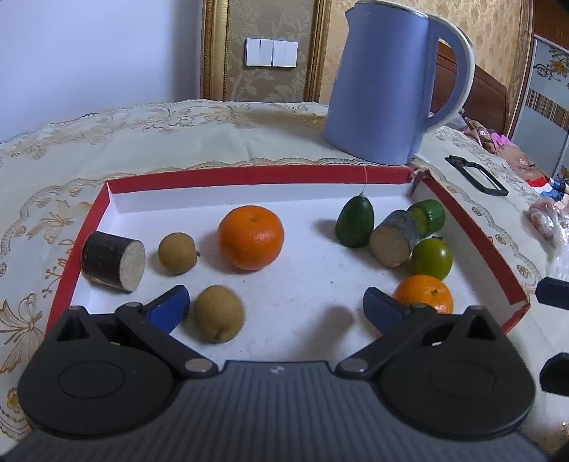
Quick check: width of the dark green fruit at 354,225? (Unit: centimeters) Answer: Approximately 2.8cm
Quick check: width of the orange at 249,233? (Unit: centimeters) Answer: Approximately 4.2cm
I need to know which of the dark green fruit at 354,225 and the blue kettle at 378,119 is farther from the camera. Answer: The blue kettle
